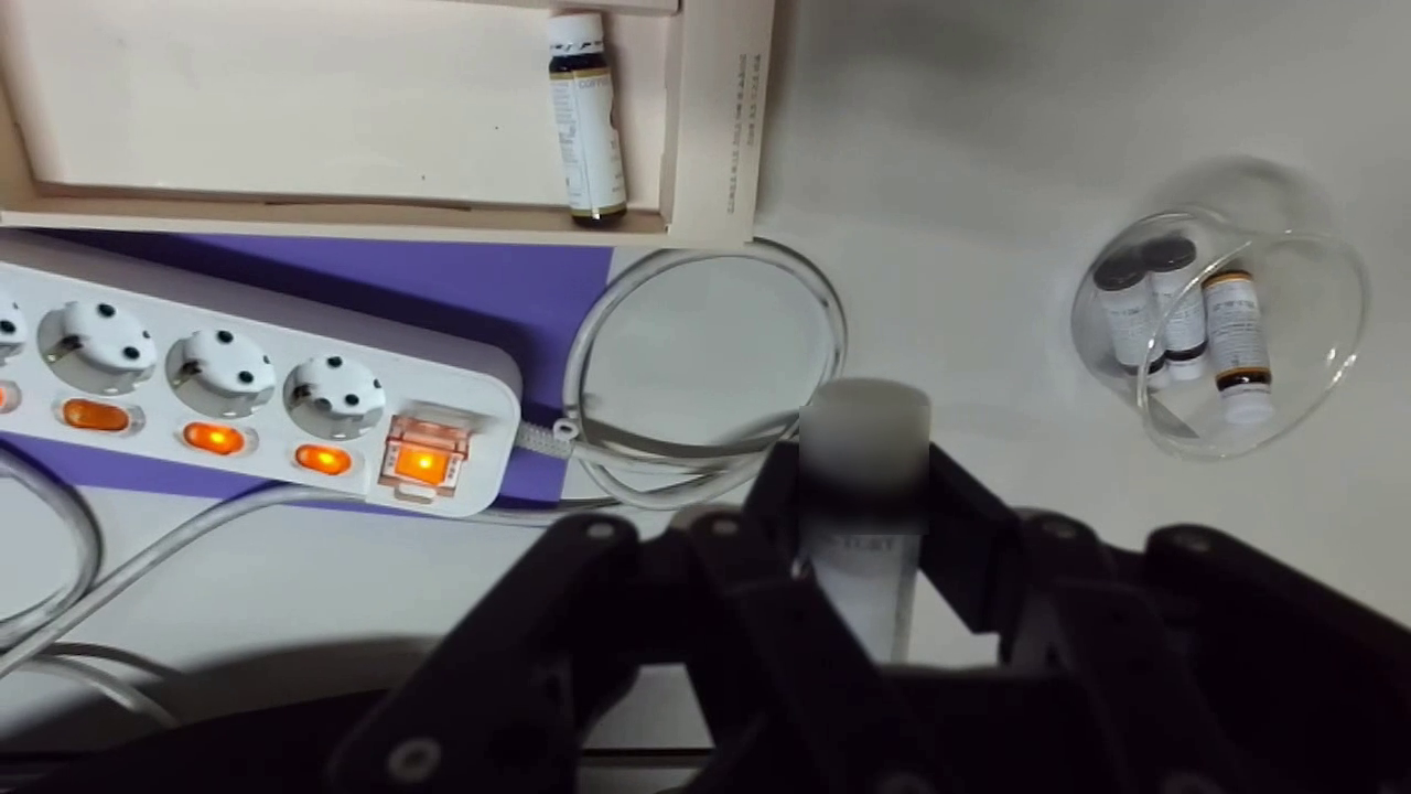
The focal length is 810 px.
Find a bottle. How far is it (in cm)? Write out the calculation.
Position in the image: (580, 75)
Endpoints: (556, 124), (612, 117)
Apparent size = √((612 - 556)² + (124 - 117)²) = 56 px
Real size ≈ 2.2 cm
Distance = focal length × real size / apparent size = 810 × 2.2 / 56 = 31.8 cm
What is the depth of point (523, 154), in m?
0.345
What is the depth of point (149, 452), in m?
0.334
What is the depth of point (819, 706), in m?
0.081
